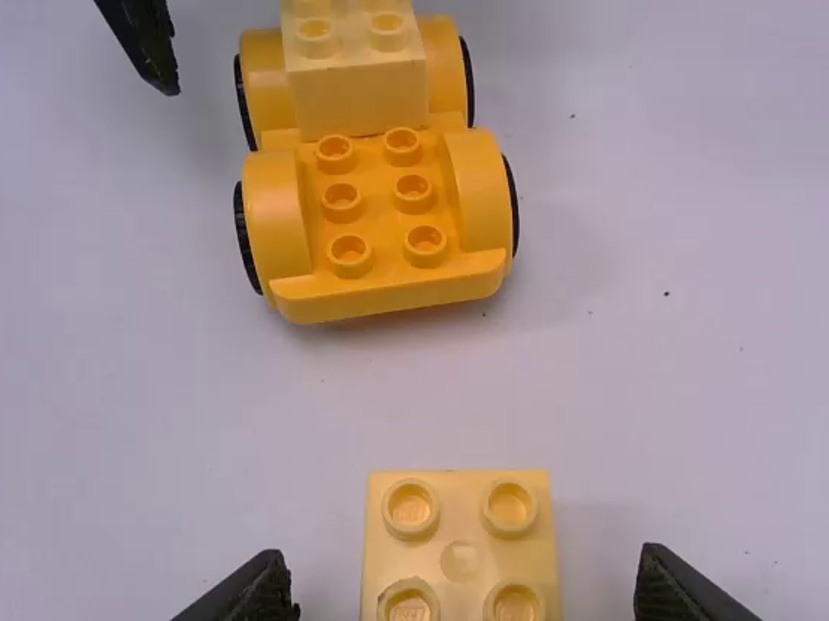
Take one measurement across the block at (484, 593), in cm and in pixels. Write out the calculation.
Real span ≈ 3.0 cm
Opposite edges: (362, 593), (559, 593)
Apparent span = 559 - 362 = 197 px
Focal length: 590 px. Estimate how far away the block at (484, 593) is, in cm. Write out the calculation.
Depth = focal length * real span / apparent span = 590 * 3.0 / 197 = 9.0 cm
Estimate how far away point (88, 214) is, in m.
0.158
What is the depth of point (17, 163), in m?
0.168
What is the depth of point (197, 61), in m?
0.194
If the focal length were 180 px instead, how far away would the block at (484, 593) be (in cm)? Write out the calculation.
Depth = focal length * real span / apparent span = 180 * 3.0 / 197 = 2.7 cm
